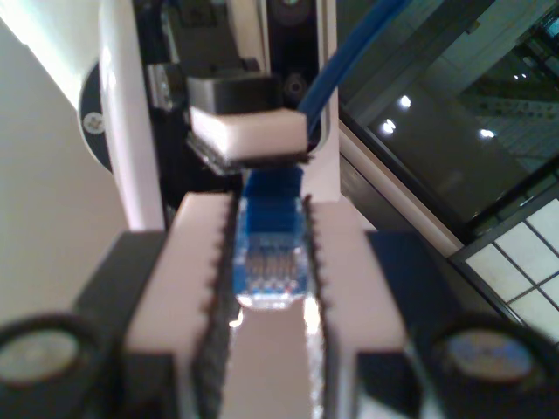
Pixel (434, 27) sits 258.0 centimetres from the camera.
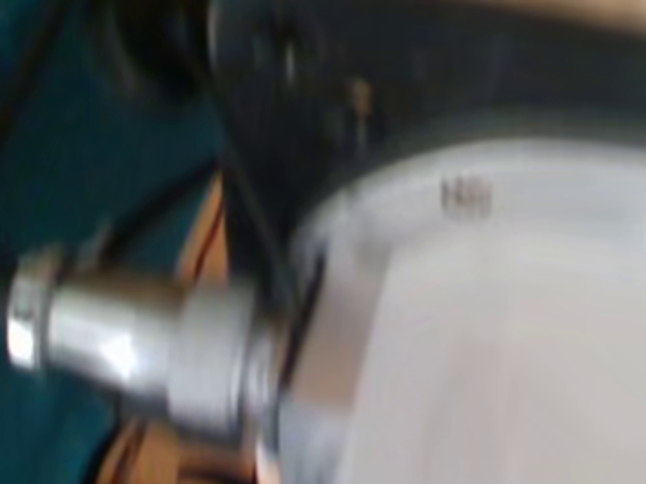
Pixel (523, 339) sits 16.2 centimetres from the camera.
